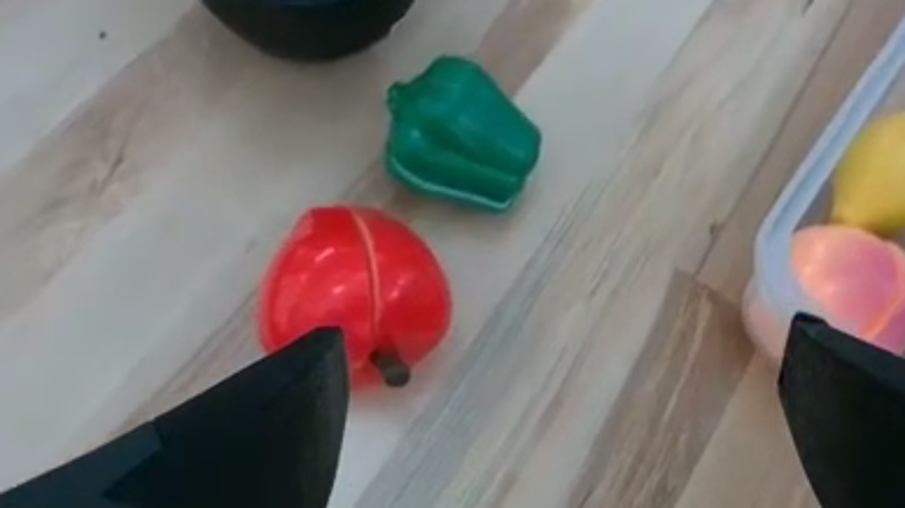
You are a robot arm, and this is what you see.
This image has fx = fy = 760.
Does the end effector need a leftward or rightward shift to align with the green pepper?
Answer: left
Relative to the hand, does the red toy fruit at [355, 278] fall on the left or right?
Answer: left
Looking at this photo, what's the depth of the red toy fruit at [355, 278]? Answer in inches. No need to be exact. Spell it out.
Answer: nine inches
How far forward along the approach axis does the green pepper sit relative to the gripper's fingertips? Answer in inches. No need to be exact. Spell it out.
Answer: six inches
